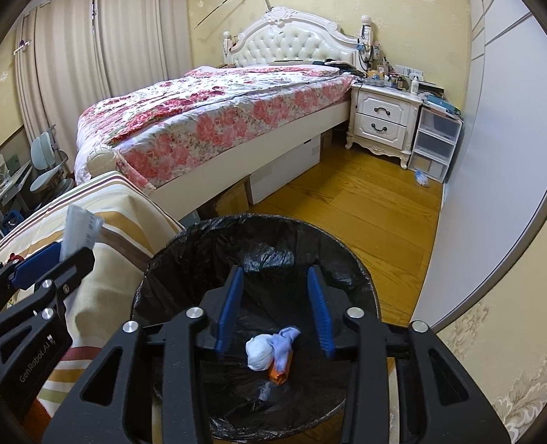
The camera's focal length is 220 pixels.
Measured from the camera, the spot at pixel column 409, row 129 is 1.211 m away.
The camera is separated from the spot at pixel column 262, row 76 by 1.099 m.
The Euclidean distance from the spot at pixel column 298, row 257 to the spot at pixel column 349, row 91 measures 1.544 m.
